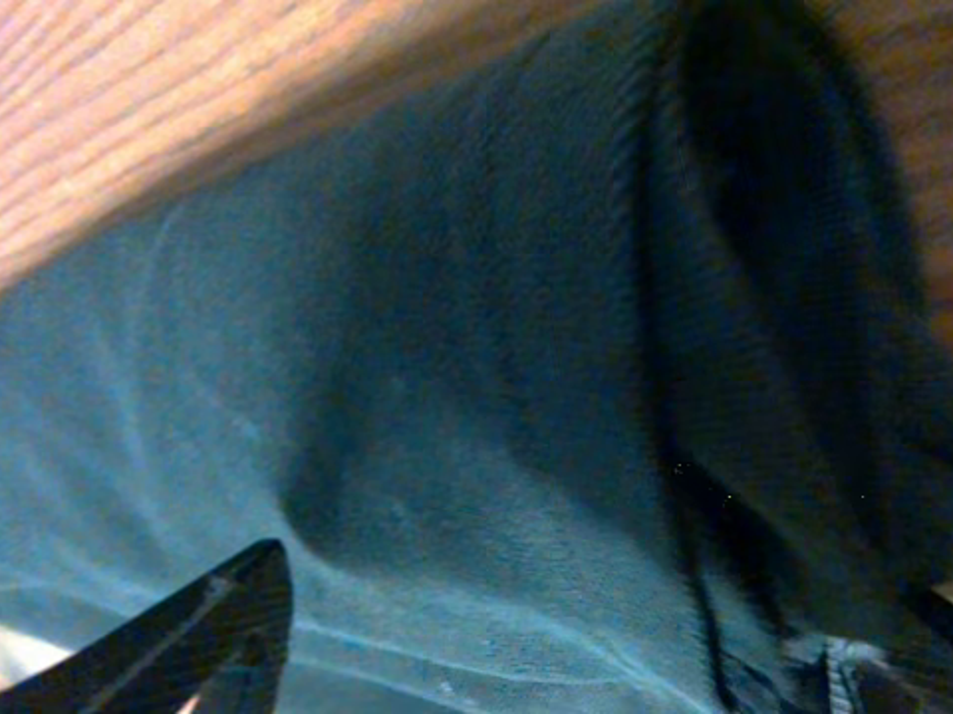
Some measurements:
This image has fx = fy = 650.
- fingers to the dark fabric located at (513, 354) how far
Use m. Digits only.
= 0.038
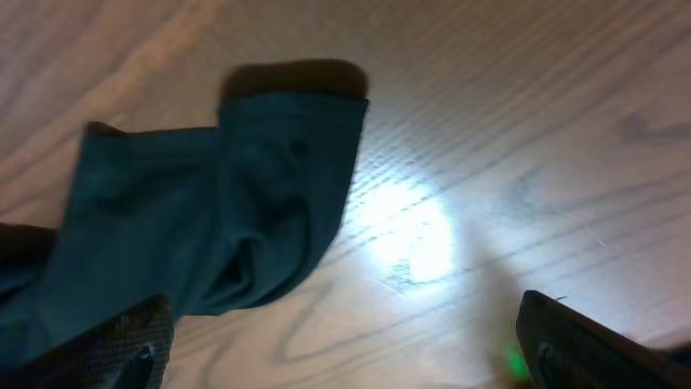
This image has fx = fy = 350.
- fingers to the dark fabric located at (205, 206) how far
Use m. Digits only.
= 0.166
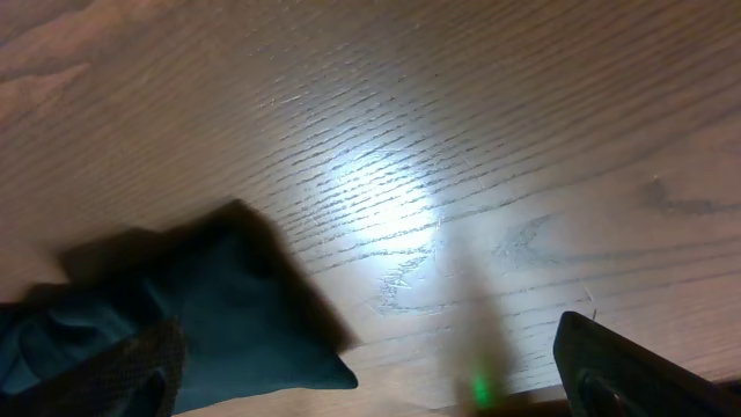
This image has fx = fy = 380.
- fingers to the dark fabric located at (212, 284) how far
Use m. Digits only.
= 0.159
